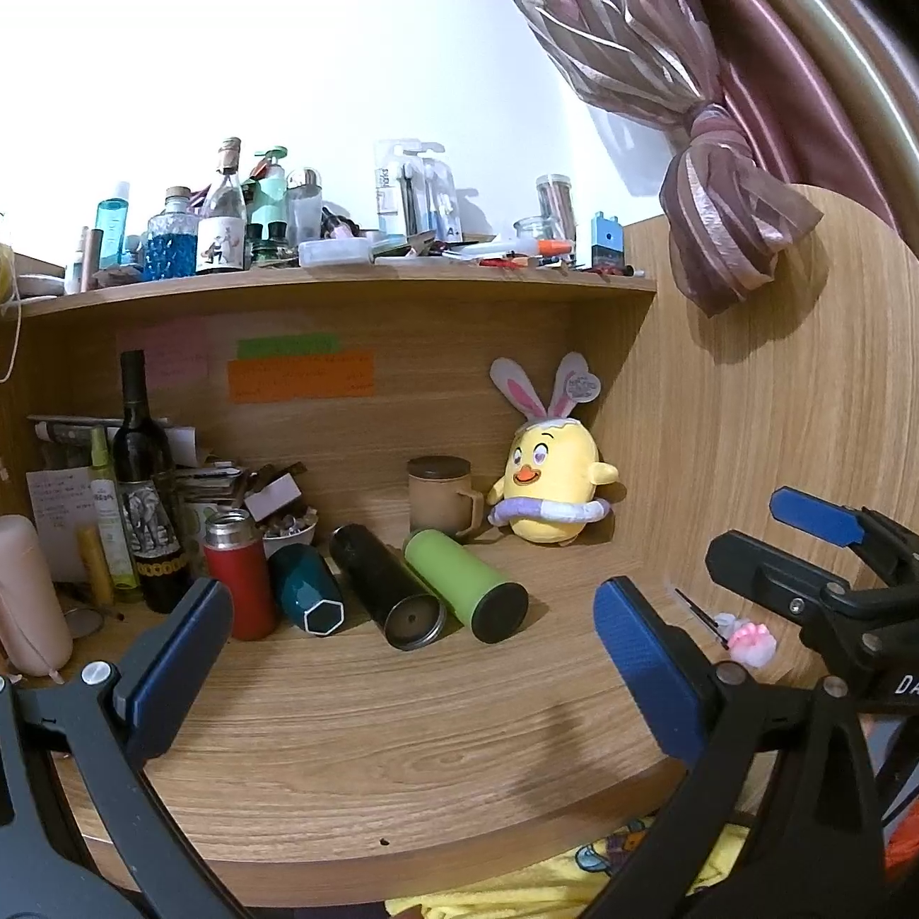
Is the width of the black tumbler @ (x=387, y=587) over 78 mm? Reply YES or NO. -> NO.
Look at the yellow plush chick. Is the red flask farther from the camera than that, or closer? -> closer
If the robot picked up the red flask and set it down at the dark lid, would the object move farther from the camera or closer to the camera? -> farther
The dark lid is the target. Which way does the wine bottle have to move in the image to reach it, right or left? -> right
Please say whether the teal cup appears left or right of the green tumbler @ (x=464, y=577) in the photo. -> left
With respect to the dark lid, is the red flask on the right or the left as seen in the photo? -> left
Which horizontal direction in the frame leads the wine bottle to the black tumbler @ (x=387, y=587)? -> right
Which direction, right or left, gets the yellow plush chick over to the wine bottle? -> left
